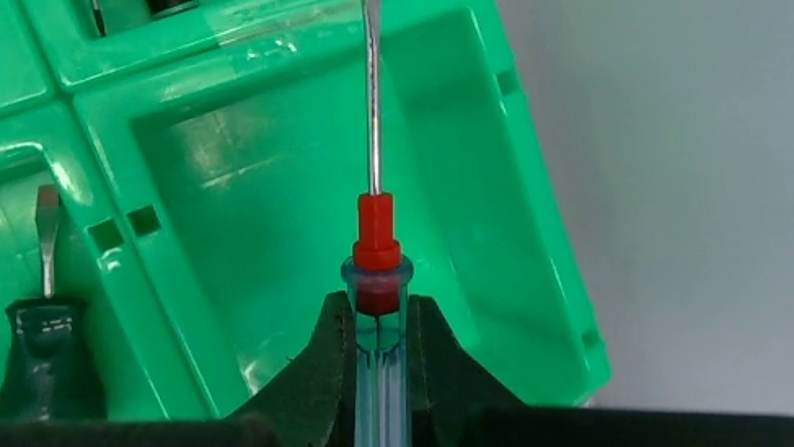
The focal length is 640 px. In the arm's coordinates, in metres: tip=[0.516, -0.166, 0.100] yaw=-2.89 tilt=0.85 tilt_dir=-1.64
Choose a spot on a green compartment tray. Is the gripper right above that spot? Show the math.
Green compartment tray: at (543, 237)
Going straight down, the gripper lands at: (285, 256)
Error right in the picture ~ 0.070 m
Error up in the picture ~ 0.011 m
Picture right, in the arm's axes = (cos(yaw), sin(yaw)) = (cos(-2.89), sin(-2.89)) = (-0.969, -0.249)
Picture up, in the arm's axes = (-sin(yaw), cos(yaw)) = (0.249, -0.969)
Move = error right * picture right + error up * picture up = 0.070 * (-0.969, -0.249) + 0.011 * (0.249, -0.969) = (-0.065, -0.028) m
Goal = tip + move = (0.516, -0.166) + (-0.065, -0.028) = (0.451, -0.194) m
Length of the move = sqrt((-0.065)**2 + (-0.028)**2) = 0.071 m
Lined up (within 0.02 m)? 0.071 >= 0.02, so no
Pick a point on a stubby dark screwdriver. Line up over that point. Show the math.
Stubby dark screwdriver: at (48, 351)
Going straight down, the gripper lands at: (285, 256)
Error right in the picture ~ -0.082 m
Error up in the picture ~ -0.024 m
Picture right, in the arm's axes = (cos(yaw), sin(yaw)) = (cos(-2.89), sin(-2.89)) = (-0.969, -0.249)
Picture up, in the arm's axes = (-sin(yaw), cos(yaw)) = (0.249, -0.969)
Move = error right * picture right + error up * picture up = -0.082 * (-0.969, -0.249) + (-0.024) * (0.249, -0.969) = (0.073, 0.044) m
Goal = tip + move = (0.516, -0.166) + (0.073, 0.044) = (0.589, -0.122) m
Length of the move = sqrt(0.073**2 + 0.044**2) = 0.085 m
Lined up before the move (within 0.02 m)? 0.085 >= 0.02, so no
